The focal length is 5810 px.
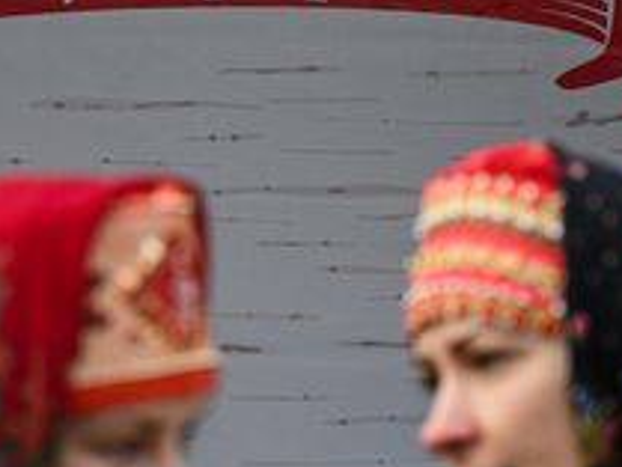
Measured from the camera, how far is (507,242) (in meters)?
5.83

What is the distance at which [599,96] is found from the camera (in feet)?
39.4

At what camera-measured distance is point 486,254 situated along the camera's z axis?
583 centimetres

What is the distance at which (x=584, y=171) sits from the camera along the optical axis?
5.91 m

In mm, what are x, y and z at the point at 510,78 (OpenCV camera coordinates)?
(413, -321, 12049)

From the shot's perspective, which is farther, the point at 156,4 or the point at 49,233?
the point at 156,4

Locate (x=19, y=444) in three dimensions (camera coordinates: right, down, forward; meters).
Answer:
(-0.22, 0.16, 4.29)

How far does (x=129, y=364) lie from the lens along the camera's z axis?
4.48 metres

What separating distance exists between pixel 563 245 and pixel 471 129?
20.6 feet

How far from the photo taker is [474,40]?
12.0m

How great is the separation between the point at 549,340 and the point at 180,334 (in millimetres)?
1219

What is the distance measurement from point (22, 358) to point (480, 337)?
154 cm

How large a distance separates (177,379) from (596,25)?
753 cm

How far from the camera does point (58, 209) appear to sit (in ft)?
14.3

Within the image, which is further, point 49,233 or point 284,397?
point 284,397

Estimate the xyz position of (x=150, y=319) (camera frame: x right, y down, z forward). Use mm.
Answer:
(-125, 67, 4511)

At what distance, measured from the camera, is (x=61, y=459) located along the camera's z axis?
4.40 m

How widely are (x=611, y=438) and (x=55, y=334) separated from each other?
155 centimetres

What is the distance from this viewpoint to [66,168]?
12.0 metres

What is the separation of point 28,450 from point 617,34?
7786 mm
